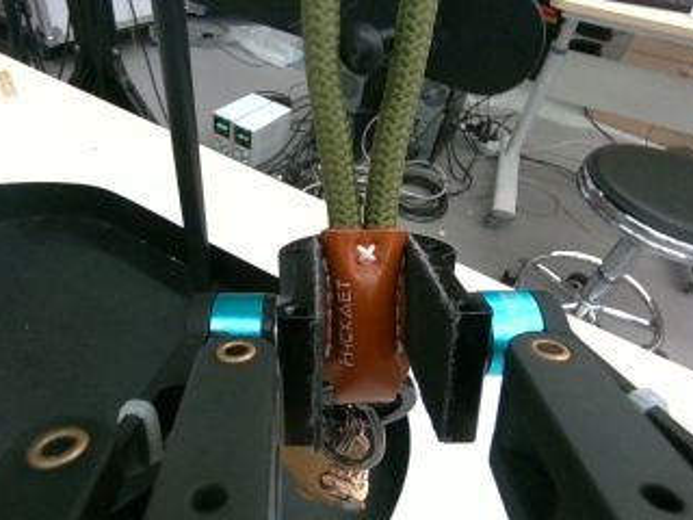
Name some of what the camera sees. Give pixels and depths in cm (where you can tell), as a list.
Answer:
- keychain [364, 315]: 8.6 cm
- olive-green braided cord [388, 120]

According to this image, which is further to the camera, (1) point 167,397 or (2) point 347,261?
(2) point 347,261

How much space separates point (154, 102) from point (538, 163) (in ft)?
4.803

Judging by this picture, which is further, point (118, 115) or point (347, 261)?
point (118, 115)

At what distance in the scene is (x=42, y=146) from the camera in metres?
0.357

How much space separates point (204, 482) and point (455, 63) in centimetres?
10.9

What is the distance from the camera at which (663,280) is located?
1.452m

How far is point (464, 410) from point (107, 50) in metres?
1.289

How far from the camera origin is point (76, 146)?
37.5 centimetres

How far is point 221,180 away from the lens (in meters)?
0.384

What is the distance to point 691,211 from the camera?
851 millimetres

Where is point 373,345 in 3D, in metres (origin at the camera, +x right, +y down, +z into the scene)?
(0.005, 0.016, 0.089)

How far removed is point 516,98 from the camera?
216.3 centimetres

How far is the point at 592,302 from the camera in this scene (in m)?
1.096

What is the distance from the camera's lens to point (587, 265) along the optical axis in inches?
54.05

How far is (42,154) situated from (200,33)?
214.0 centimetres

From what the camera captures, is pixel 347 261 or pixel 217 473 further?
pixel 347 261

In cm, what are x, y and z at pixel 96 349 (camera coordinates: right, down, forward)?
(-13.0, 4.7, 23.5)
